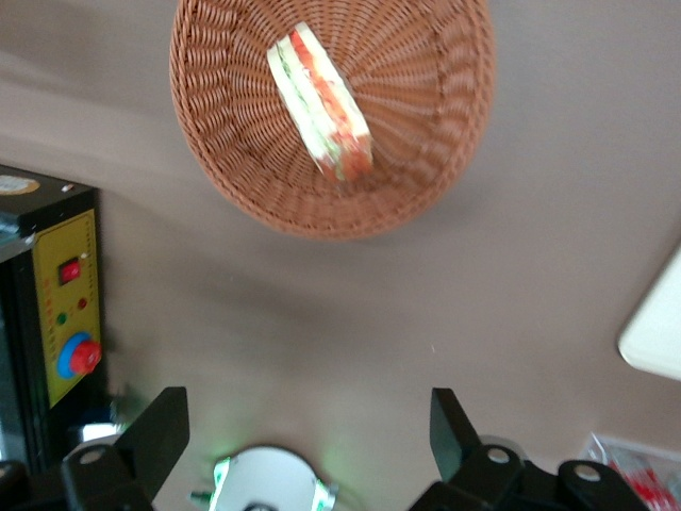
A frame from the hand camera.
Direction check: does moving the sandwich to the basket at column 426, row 128 mean going left or right in the image?

right

If the gripper were moved 0.2 m forward, would its fingertips stop short of the basket at column 426, row 128? Answer yes or no.

yes

